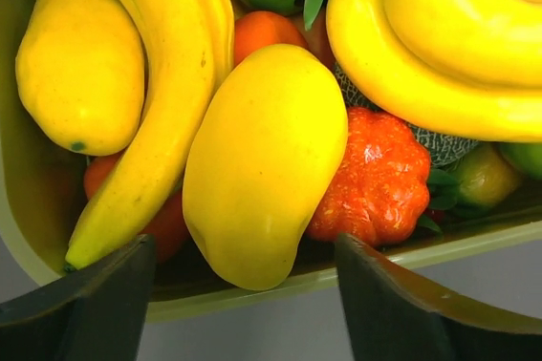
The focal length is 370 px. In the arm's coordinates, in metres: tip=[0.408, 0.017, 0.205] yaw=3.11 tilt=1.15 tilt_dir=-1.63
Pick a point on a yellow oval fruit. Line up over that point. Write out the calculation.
Yellow oval fruit: pixel (265, 161)
Going straight down, the gripper lands at: (243, 243)
Gap right in the image ≈ 0.009 m
Gap up in the image ≈ 0.030 m
Image right, in the arm's axes = (cos(yaw), sin(yaw)) = (cos(3.11), sin(3.11)) = (-1.000, 0.032)
Image up, in the arm's axes = (-sin(yaw), cos(yaw)) = (-0.032, -1.000)
Move = gap right × image right + gap up × image up = 0.009 × (-1.000, 0.032) + 0.030 × (-0.032, -1.000) = (-0.010, -0.030) m
Goal = tip + move = (0.408, 0.017) + (-0.010, -0.030) = (0.398, -0.013) m
Length of the move = √((-0.010)² + (-0.030)²) = 0.032 m
Lined up to begin with (within 0.02 m)? 0.032 ≥ 0.02, so no
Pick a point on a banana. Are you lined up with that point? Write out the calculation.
Banana: pixel (160, 118)
Going straight down, the gripper lands at: (243, 243)
Gap right in the image ≈ -0.037 m
Gap up in the image ≈ 0.057 m
Image right, in the arm's axes = (cos(yaw), sin(yaw)) = (cos(3.11), sin(3.11)) = (-1.000, 0.032)
Image up, in the arm's axes = (-sin(yaw), cos(yaw)) = (-0.032, -1.000)
Move = gap right × image right + gap up × image up = -0.037 × (-1.000, 0.032) + 0.057 × (-0.032, -1.000) = (0.035, -0.058) m
Goal = tip + move = (0.408, 0.017) + (0.035, -0.058) = (0.443, -0.041) m
Length of the move = √(0.035² + (-0.058)²) = 0.068 m
Lined up (within 0.02 m)? 0.068 ≥ 0.02, so no
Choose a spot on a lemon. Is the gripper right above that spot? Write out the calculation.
Lemon: pixel (82, 66)
Going straight down, the gripper lands at: (243, 243)
Gap right in the image ≈ -0.078 m
Gap up in the image ≈ 0.089 m
Image right, in the arm's axes = (cos(yaw), sin(yaw)) = (cos(3.11), sin(3.11)) = (-1.000, 0.032)
Image up, in the arm's axes = (-sin(yaw), cos(yaw)) = (-0.032, -1.000)
Move = gap right × image right + gap up × image up = -0.078 × (-1.000, 0.032) + 0.089 × (-0.032, -1.000) = (0.075, -0.091) m
Goal = tip + move = (0.408, 0.017) + (0.075, -0.091) = (0.483, -0.074) m
Length of the move = √(0.075² + (-0.091)²) = 0.118 m
Lined up (within 0.02 m)? 0.118 ≥ 0.02, so no
